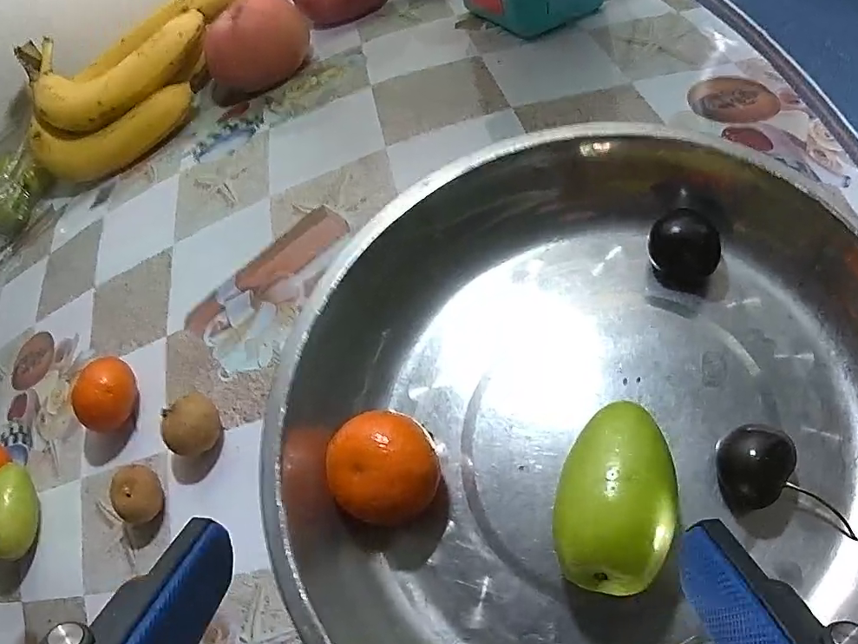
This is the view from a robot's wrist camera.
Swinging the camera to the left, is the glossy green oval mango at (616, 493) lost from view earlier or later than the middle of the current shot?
earlier
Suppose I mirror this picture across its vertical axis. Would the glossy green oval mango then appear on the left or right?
left
